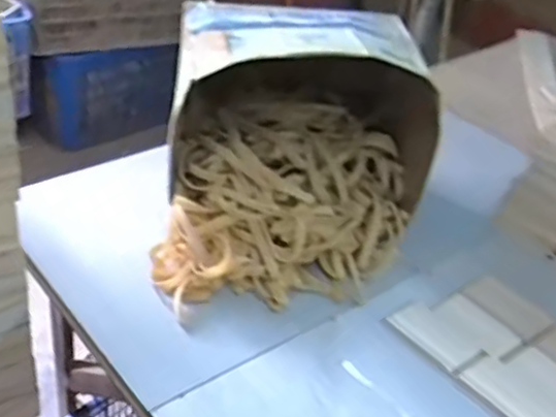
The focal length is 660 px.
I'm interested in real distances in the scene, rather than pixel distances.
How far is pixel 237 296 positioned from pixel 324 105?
294 mm

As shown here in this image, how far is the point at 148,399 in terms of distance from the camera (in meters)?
0.632

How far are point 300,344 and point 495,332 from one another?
23.3cm

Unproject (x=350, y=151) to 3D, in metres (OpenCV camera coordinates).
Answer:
(0.090, -0.073, 0.913)

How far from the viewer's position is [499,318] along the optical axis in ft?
2.676

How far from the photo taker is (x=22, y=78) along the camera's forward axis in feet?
6.202

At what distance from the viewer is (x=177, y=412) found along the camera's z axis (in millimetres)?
625

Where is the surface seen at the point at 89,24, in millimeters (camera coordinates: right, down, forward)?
(-567, -548, 1968)

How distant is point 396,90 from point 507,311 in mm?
290

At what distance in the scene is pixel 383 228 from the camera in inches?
34.12

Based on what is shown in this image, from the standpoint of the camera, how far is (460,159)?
101.1 cm

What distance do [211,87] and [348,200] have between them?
230mm

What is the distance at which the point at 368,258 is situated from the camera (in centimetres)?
84.7

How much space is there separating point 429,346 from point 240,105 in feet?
1.290

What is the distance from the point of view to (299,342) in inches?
28.70

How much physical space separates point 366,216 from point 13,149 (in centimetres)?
44.8

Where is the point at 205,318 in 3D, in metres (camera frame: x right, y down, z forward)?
(-0.081, 0.122, 0.724)

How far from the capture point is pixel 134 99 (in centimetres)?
216.7
